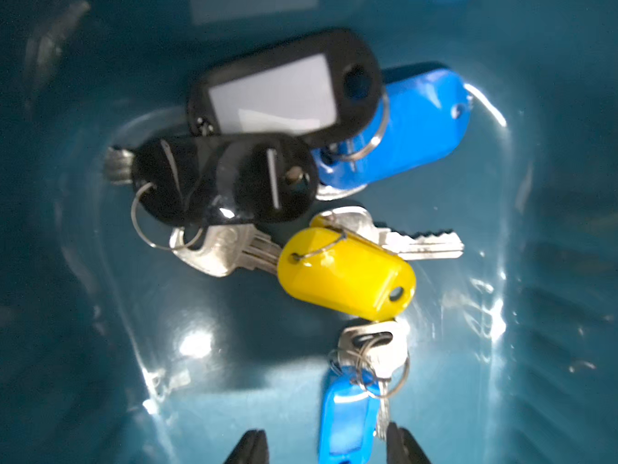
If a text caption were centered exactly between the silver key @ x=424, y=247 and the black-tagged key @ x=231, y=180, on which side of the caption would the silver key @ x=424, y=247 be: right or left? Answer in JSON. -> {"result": "right"}
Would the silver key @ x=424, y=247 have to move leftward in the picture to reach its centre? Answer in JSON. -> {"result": "yes"}
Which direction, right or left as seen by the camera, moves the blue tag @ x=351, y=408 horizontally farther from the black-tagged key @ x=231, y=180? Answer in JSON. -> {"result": "right"}
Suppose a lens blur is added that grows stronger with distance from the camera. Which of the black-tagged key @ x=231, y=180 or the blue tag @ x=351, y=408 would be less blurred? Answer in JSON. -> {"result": "the black-tagged key"}
